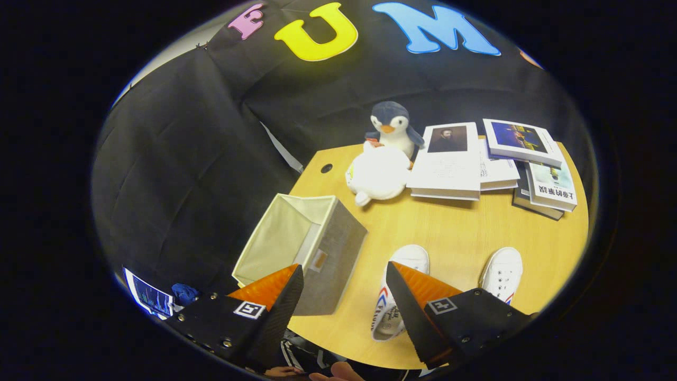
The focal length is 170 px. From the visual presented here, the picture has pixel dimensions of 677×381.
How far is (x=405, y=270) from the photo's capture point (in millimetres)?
122

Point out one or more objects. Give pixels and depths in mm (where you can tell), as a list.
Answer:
- penguin plush (391, 127): 385 mm
- grey fabric storage box (309, 248)
- white plush toy (378, 175): 395 mm
- table (449, 228): 317 mm

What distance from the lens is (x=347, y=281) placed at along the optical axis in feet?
1.10

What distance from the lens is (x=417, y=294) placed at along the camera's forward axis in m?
0.09

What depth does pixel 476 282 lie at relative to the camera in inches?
8.28

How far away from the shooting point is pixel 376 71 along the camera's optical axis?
41.9 centimetres

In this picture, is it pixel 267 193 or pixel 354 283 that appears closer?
pixel 354 283

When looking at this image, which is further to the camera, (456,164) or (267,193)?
(267,193)

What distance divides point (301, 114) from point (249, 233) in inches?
32.50

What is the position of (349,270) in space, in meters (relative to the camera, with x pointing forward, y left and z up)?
(0.343, -0.011, -0.180)

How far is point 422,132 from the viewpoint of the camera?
54.7 cm

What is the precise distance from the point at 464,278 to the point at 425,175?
0.857ft

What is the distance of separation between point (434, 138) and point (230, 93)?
1.12 meters

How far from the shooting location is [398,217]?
1.330 feet

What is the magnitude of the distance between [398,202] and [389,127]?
22.0 centimetres

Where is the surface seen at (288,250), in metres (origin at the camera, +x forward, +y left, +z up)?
(0.440, 0.153, -0.165)

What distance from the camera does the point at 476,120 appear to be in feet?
1.28

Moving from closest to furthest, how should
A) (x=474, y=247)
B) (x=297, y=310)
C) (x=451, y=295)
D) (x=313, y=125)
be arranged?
(x=451, y=295) < (x=297, y=310) < (x=474, y=247) < (x=313, y=125)
